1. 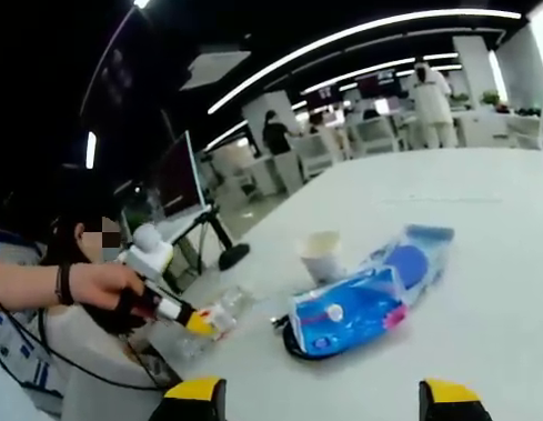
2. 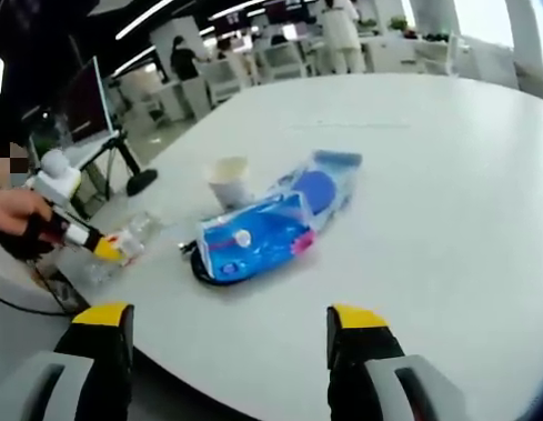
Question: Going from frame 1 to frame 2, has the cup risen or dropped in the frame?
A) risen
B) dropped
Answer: A) risen

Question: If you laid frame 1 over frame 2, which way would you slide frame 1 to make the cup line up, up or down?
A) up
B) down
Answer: A) up

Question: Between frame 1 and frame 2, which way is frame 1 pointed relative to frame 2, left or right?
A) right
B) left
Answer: B) left

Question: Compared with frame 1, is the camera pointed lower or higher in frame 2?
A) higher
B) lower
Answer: B) lower

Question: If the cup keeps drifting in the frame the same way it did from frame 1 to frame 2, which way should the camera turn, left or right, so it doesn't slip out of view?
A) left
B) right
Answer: A) left

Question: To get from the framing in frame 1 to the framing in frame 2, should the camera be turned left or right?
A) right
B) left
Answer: A) right

